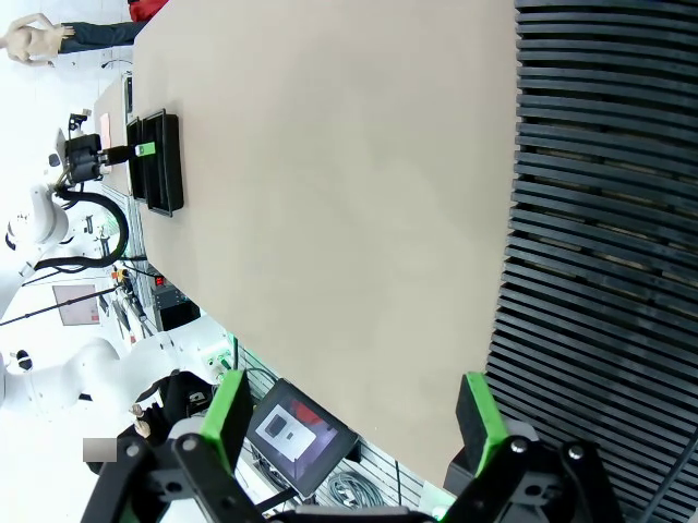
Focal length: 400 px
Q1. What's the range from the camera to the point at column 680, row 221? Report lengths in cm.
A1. 13.4

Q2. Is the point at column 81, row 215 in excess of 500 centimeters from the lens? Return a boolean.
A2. false

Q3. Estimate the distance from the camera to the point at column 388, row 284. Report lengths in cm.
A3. 32.4

